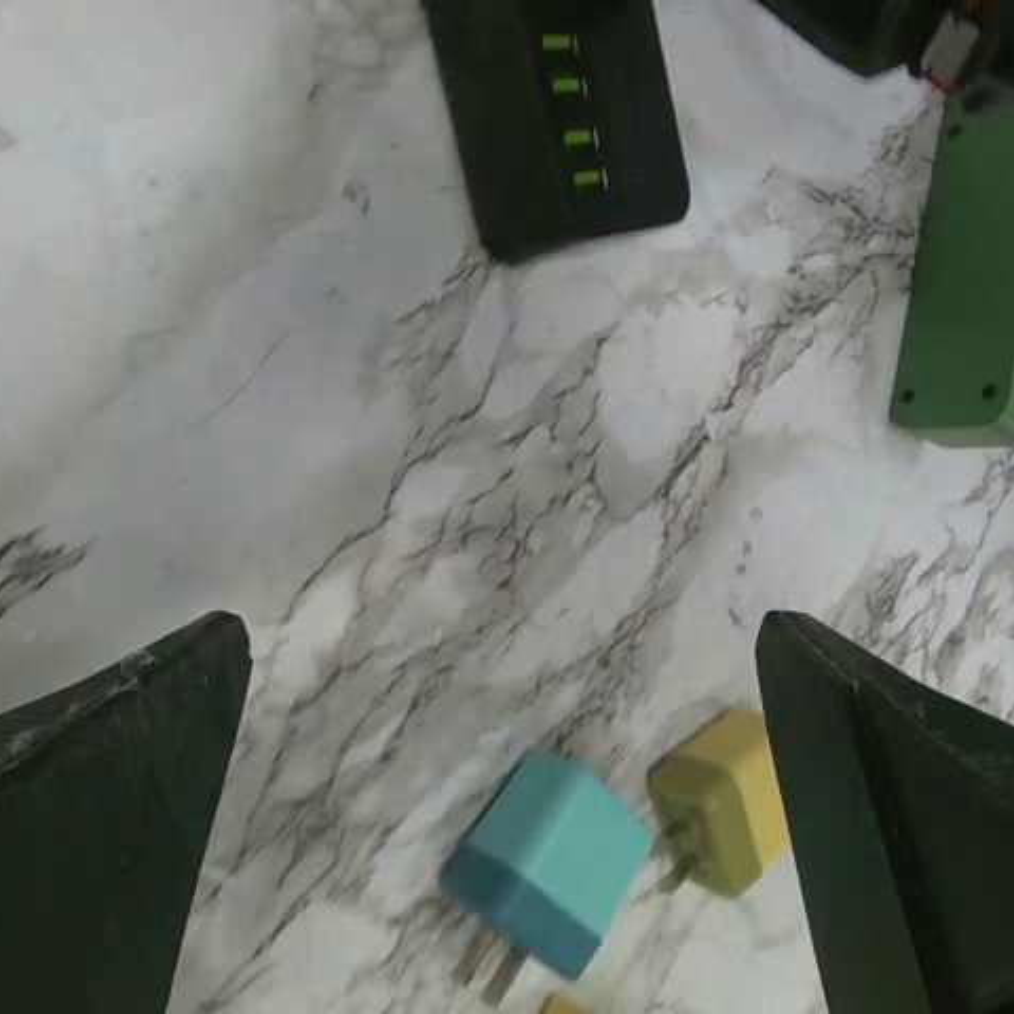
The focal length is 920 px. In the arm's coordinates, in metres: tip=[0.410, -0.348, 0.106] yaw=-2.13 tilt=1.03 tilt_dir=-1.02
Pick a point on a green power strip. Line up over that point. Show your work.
Green power strip: at (981, 326)
Where the gripper would land: (302, 600)
Offset right in the picture: about 0.243 m
Offset up in the picture: about 0.091 m
Picture right, in the arm's axes = (cos(yaw), sin(yaw)) = (cos(-2.13), sin(-2.13)) = (-0.531, -0.848)
Picture up, in the arm's axes = (-sin(yaw), cos(yaw)) = (0.848, -0.531)
Move = offset right * picture right + offset up * picture up = 0.243 * (-0.531, -0.848) + 0.091 * (0.848, -0.531) = (-0.052, -0.254) m
Target = tip + move = (0.410, -0.348) + (-0.052, -0.254) = (0.358, -0.602) m
Distance to move = sqrt((-0.052)^2 + (-0.254)^2) = 0.259 m
Lined up before moving (within 0.02 m)? 0.259 >= 0.02, so no
